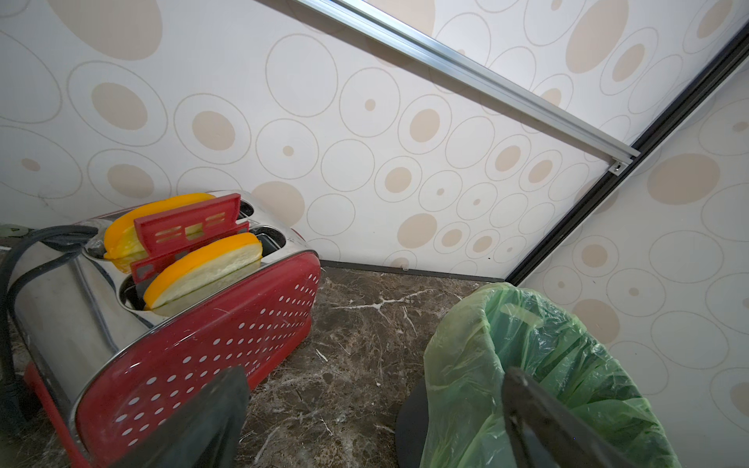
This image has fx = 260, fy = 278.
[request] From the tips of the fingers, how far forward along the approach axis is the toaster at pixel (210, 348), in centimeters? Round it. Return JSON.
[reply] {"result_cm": 10}
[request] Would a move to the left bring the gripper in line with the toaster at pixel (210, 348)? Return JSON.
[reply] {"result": true}
